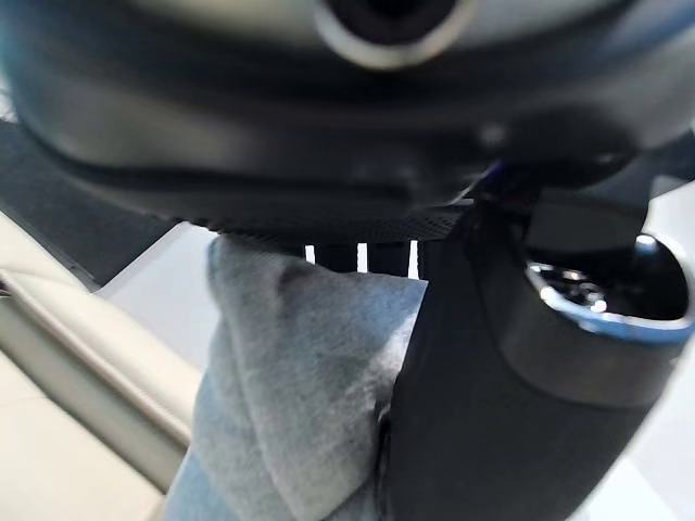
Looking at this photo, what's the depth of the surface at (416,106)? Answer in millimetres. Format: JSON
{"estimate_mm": 52}
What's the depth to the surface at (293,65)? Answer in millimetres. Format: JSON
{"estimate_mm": 47}
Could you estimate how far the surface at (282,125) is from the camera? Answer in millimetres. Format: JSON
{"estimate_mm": 54}
